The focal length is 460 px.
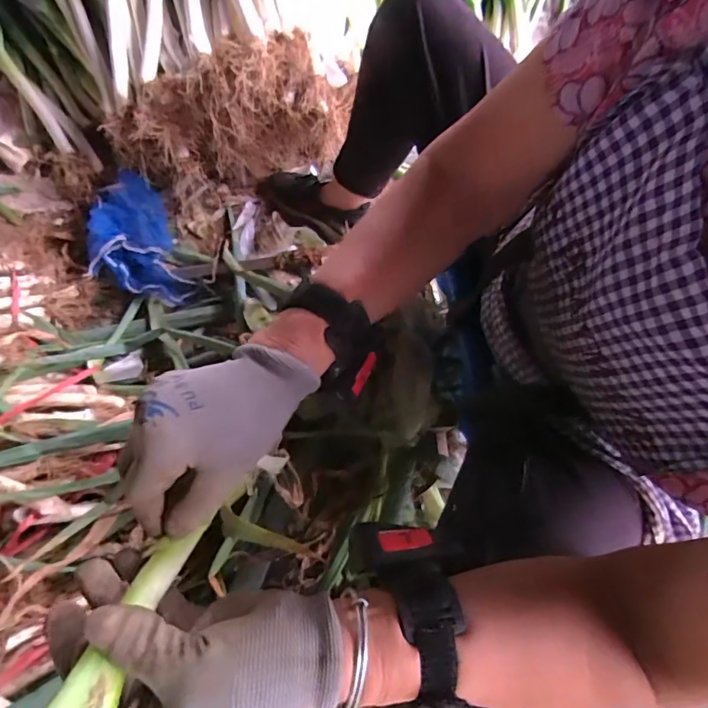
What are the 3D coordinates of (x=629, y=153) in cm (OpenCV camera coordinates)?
(14.0, -10.1, 23.3)

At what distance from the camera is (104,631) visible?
217mm

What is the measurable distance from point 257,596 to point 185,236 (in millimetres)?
774

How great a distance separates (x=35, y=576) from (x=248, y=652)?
498 millimetres

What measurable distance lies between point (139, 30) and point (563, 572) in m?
1.180

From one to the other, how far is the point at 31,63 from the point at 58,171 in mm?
319

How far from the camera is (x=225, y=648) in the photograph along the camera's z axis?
0.708ft

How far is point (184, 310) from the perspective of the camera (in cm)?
80.8

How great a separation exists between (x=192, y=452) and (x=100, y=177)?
879 mm

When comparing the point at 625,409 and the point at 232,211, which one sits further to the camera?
the point at 232,211

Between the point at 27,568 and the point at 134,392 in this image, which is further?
the point at 134,392

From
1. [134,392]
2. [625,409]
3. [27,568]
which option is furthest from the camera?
[134,392]

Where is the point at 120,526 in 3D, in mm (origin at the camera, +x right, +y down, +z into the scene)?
(-336, 248, 662)

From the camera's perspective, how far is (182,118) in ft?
2.706

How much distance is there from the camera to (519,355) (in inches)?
16.31

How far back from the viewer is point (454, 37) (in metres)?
0.517

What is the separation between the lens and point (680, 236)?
0.204 metres

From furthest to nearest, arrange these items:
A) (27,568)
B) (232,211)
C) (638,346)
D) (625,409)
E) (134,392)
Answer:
1. (232,211)
2. (134,392)
3. (27,568)
4. (625,409)
5. (638,346)

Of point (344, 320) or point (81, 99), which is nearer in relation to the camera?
point (344, 320)

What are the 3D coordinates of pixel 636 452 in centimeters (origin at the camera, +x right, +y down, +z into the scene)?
(18.1, 6.3, 29.4)

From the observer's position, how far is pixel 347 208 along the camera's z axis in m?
0.832

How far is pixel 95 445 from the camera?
650mm

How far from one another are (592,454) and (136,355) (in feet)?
2.227
